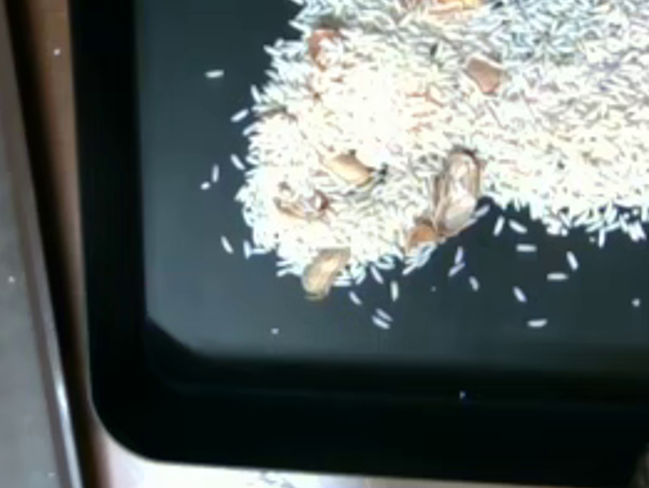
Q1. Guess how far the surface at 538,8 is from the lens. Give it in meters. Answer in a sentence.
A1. The camera is separated from the surface at 538,8 by 0.266 m.

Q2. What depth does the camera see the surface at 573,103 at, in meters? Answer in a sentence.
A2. The surface at 573,103 appears at a camera distance of 0.271 m.

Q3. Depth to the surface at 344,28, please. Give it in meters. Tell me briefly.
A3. The camera depth at the surface at 344,28 is 0.268 m.

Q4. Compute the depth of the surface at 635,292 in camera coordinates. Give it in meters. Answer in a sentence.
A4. The z-distance from the camera to the surface at 635,292 is 0.288 m.

